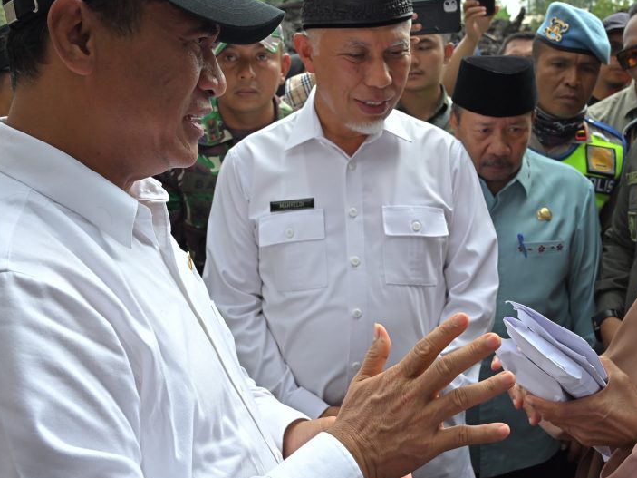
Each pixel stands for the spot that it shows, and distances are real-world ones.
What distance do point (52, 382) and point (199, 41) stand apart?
2.40 feet

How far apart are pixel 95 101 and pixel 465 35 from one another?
4196 millimetres

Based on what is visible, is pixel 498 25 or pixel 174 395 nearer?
pixel 174 395

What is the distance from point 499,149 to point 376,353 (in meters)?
1.90

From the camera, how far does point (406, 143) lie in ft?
9.28

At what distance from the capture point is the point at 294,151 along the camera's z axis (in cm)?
284

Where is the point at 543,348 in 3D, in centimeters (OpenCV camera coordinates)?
(57, 28, 173)

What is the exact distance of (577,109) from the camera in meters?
3.85

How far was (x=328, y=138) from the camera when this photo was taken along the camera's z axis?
2847 mm

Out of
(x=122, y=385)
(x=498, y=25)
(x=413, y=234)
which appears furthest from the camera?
(x=498, y=25)

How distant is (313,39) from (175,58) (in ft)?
5.10

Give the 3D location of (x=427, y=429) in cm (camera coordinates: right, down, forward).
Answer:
(22, 38, 140)

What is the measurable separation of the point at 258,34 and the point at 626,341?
1.69 m

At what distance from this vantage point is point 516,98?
10.3 feet

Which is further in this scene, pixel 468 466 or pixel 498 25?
pixel 498 25

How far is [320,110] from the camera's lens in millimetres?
2865

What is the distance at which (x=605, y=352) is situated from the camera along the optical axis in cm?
246

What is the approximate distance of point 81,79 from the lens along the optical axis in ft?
4.42

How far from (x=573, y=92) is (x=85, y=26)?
3.17m

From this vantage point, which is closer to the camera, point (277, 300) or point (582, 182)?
point (277, 300)

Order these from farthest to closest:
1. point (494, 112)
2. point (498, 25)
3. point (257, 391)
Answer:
point (498, 25) → point (494, 112) → point (257, 391)

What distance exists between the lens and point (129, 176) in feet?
4.84

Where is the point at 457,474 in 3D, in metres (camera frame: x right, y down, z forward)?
(0.53, 0.89, 2.63)
